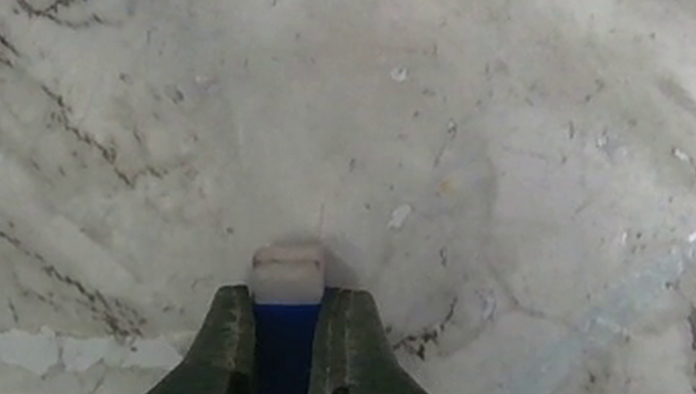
> Let me know the depth of the point at (107, 188). Give it in cm. Round it. Use a full sentence.
Relative to the camera, the point at (107, 188) sits at a depth of 15 cm.
> closer to camera: the point at (490, 56) or the point at (268, 358)? Use a full sentence.
Between the point at (490, 56) and the point at (268, 358), the one more in the foreground is the point at (268, 358).
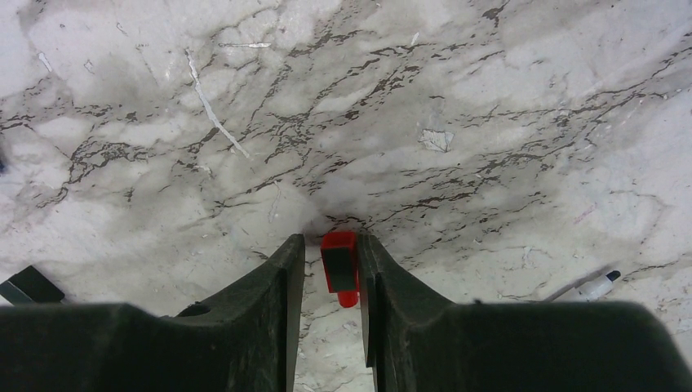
> Let me know the depth of the point at (519, 25). Give it in cm. Round it. Use a full sentence.
Relative to the camera, the point at (519, 25) sits at a depth of 11 cm.
> closer to camera: the point at (232, 133) or the point at (153, 265)? Use a full sentence.
Between the point at (232, 133) and the point at (153, 265), the one more in the foreground is the point at (232, 133).
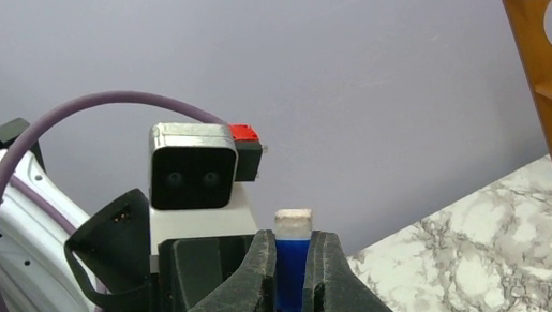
> Let me know the depth of the point at (71, 196). Give it in cm. Round it. Use a full sentence.
Relative to the camera, the point at (71, 196) sits at a depth of 76 cm.
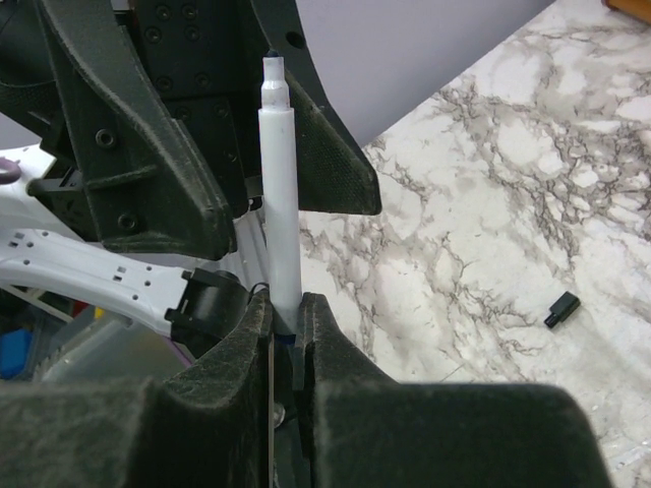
> Let me know the depth of the point at (581, 268). Give it in cm. Round it. Use a full sentence.
Relative to the camera, the point at (581, 268) sits at a depth of 40 cm.
